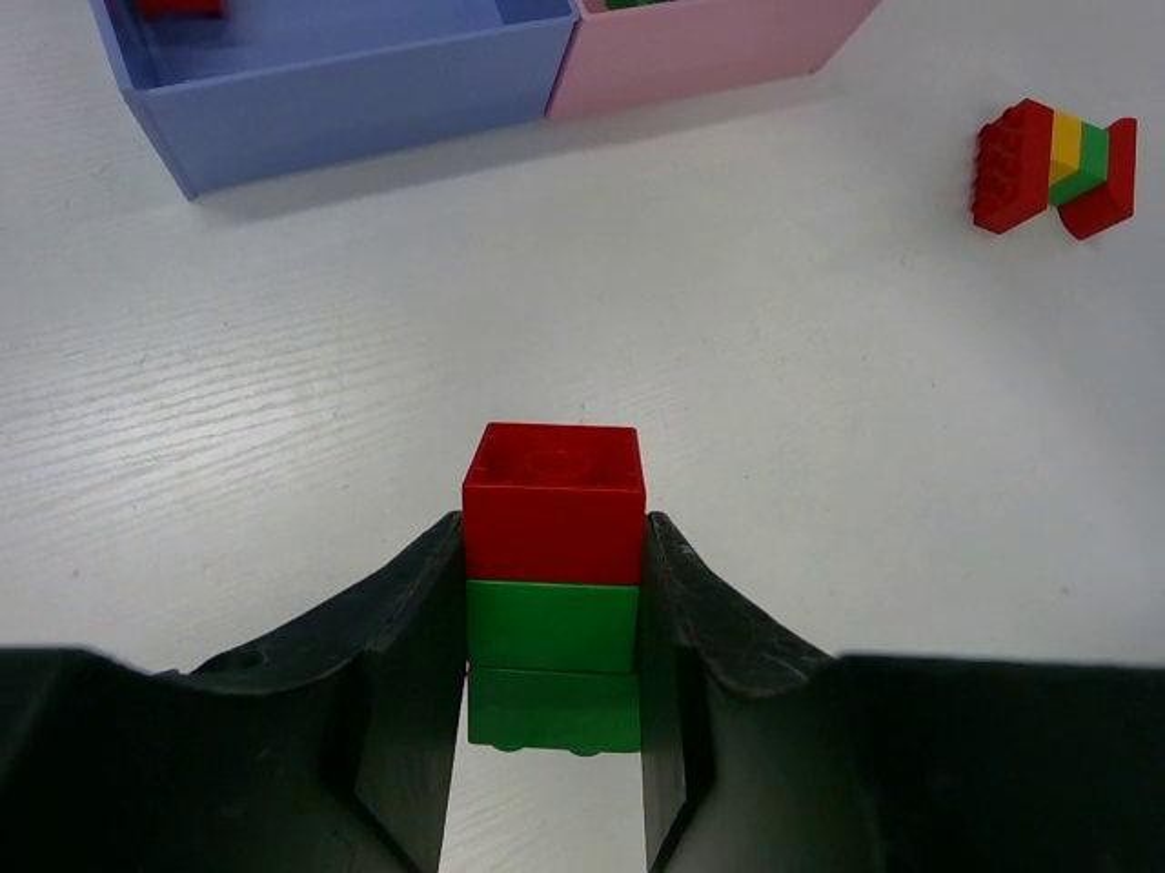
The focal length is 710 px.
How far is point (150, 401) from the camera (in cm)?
28.1
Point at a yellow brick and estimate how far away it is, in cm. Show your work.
Position in the image: (1065, 128)
Edges: (1064, 176), (1069, 116)
Apparent span = √((1069 - 1064)² + (176 - 116)²) = 60 px
True span ≈ 3.4 cm
Depth = focal length × true span / apparent span = 710 × 3.4 / 60 = 40.2 cm
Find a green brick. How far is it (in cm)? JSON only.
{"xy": [528, 626], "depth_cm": 12.9}
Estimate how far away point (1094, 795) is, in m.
0.030
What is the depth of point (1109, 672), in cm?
3.4
